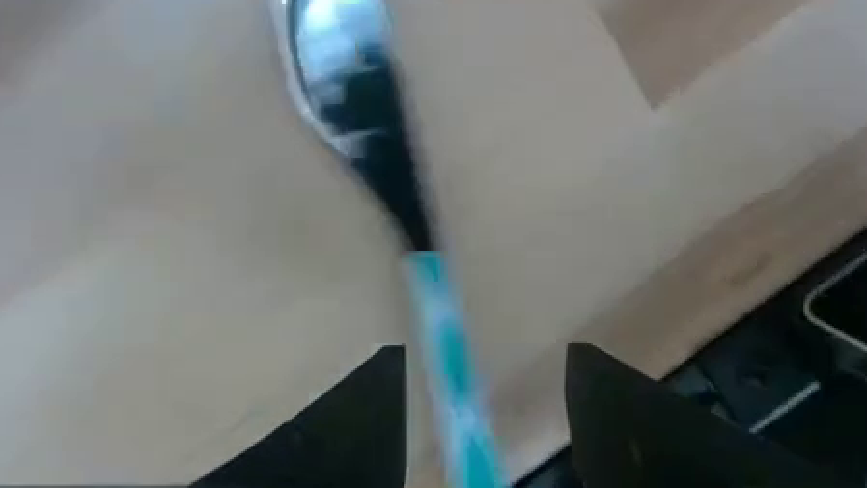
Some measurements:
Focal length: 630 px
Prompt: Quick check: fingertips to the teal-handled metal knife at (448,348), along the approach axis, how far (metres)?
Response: 0.016 m or so.

